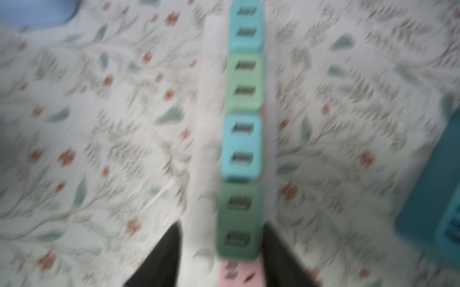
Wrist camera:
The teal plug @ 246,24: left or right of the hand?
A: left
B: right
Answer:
B
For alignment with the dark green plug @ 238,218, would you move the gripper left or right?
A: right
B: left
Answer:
A
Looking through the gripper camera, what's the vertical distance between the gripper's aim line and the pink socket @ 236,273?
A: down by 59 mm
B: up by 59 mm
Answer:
A
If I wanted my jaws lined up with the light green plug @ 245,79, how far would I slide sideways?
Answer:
right by 18 mm
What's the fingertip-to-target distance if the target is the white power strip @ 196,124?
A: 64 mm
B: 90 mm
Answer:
B
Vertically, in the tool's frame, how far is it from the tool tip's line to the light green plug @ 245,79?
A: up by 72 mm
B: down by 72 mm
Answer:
A
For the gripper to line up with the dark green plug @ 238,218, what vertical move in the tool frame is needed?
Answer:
up by 8 mm
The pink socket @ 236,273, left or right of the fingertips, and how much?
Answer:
right by 13 mm
